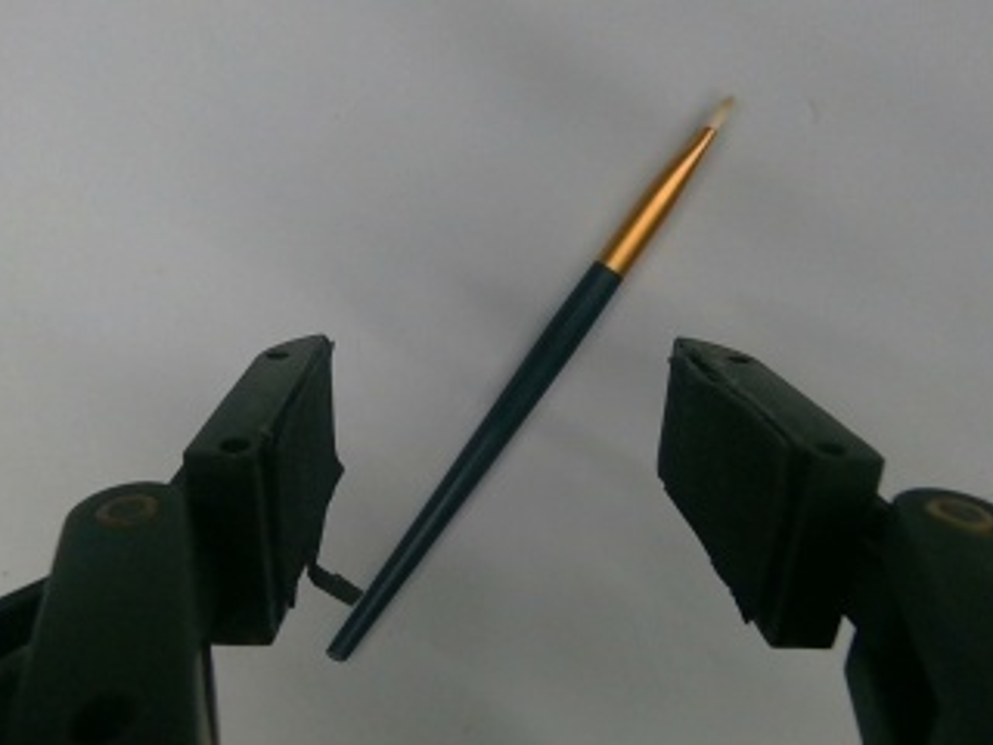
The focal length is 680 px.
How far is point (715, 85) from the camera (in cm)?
15.0
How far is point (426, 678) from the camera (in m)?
0.162
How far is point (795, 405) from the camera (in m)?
0.083
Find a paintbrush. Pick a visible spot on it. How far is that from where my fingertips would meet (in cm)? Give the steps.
Where the fingertips would meet: pixel (499, 411), depth ≈ 11.2 cm
Paintbrush: pixel (519, 398), depth ≈ 15.2 cm
Forward = object depth − fingertip depth = 15.2 − 11.2 = 4.0 cm
Right of the fingertips ≈ 0.8 cm
Down from the fingertips ≈ 0.0 cm
Total distance = √(forward² + right² + down²) = √(4.0² + 0.8² + 0.0²) = 4.1 cm
